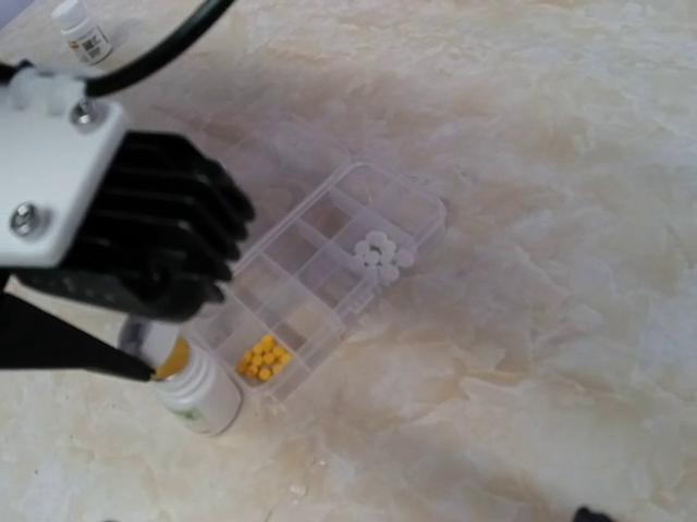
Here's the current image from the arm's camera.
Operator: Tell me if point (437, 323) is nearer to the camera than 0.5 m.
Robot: yep
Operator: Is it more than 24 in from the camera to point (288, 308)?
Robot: nope
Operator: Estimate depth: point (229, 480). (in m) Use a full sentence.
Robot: From the lens, point (229, 480) is about 0.230 m away.
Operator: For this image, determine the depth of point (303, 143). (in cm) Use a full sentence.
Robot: The range from the camera to point (303, 143) is 33.8 cm.
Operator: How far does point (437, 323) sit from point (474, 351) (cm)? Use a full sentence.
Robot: Taking depth into account, point (474, 351) and point (437, 323) are 2.2 cm apart.
